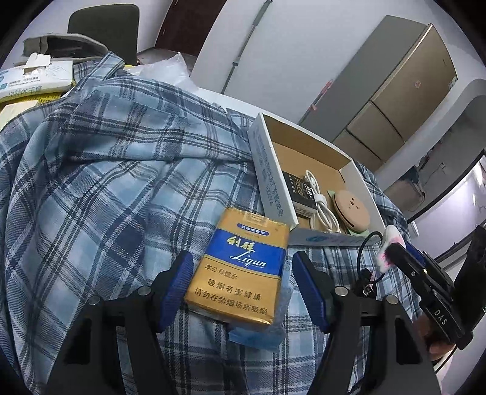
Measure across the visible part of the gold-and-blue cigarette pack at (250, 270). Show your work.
Physical size ≈ 5.3 cm
Edge pixels: (203, 255), (281, 281)
Size in pixels = √((281 - 203)² + (281 - 255)²) = 82 px
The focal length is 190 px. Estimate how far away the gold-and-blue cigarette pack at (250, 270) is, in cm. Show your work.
Depth = focal length · physical size / size in pixels = 190 · 5.3 / 82 = 12.3 cm
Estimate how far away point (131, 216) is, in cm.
11.5
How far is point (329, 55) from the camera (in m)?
0.91
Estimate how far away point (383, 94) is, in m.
0.68
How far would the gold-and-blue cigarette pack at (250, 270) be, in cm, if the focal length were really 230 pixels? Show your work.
Depth = focal length · physical size / size in pixels = 230 · 5.3 / 82 = 14.9 cm
